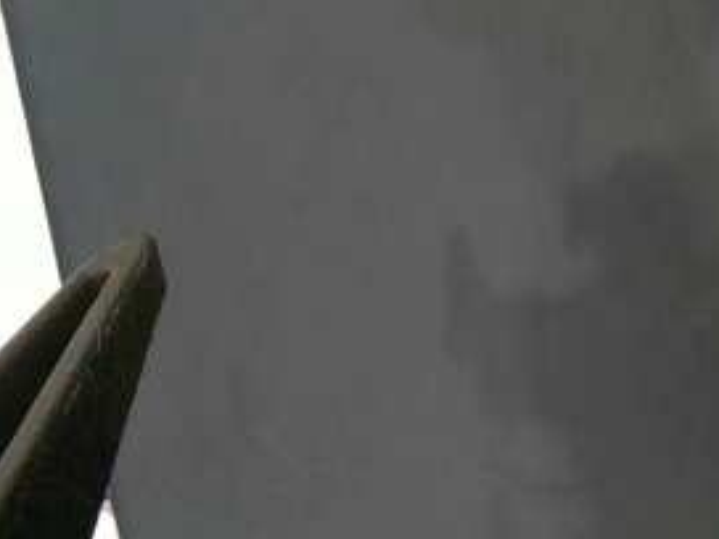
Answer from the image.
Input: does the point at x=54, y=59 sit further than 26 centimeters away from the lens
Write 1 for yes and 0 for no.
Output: 1
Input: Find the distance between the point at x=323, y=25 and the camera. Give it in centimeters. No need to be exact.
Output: 35 centimeters
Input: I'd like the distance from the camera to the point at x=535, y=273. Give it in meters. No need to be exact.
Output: 0.33 meters
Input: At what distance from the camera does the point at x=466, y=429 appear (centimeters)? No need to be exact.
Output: 35 centimeters
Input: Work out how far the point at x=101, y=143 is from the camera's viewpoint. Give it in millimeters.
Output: 384 millimeters
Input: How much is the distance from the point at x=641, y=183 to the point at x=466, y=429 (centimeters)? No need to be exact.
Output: 12 centimeters
